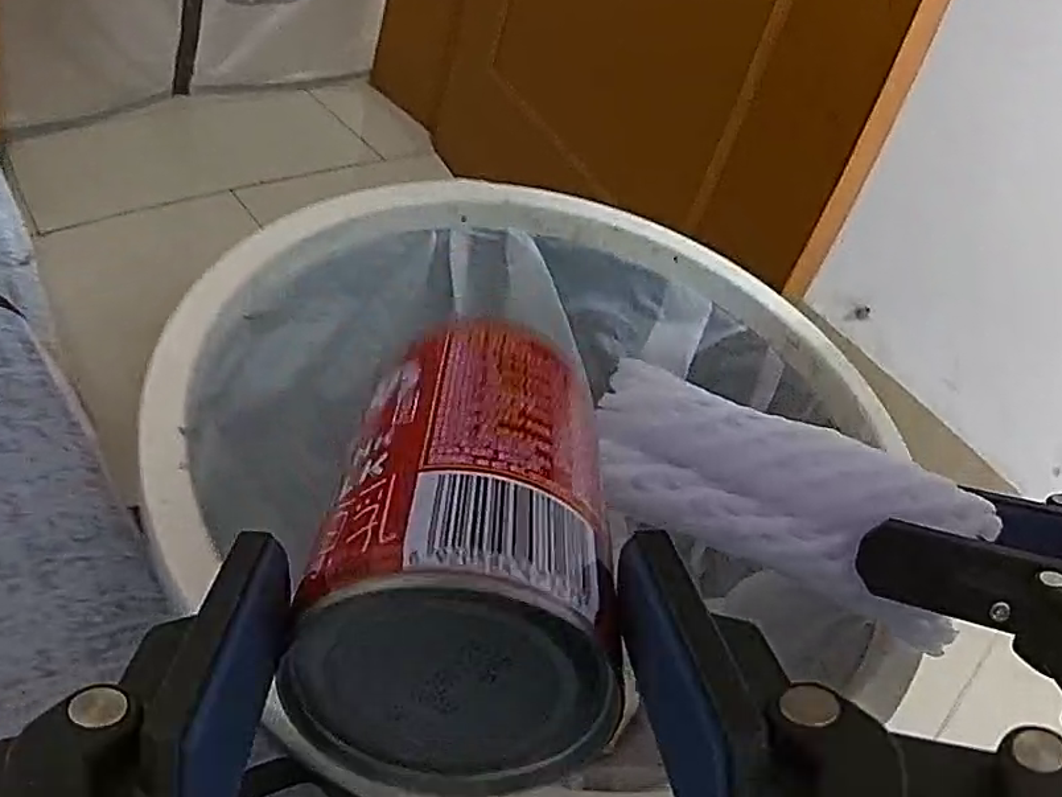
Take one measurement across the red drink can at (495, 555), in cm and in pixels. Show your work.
Actual span ≈ 4.4 cm
Opposite edges: (303, 574), (608, 545)
Span in pixels = √((608 - 303)² + (574 - 545)²) = 306 px
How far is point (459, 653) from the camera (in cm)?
10.4
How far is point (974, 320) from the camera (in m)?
0.947
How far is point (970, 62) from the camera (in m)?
0.854
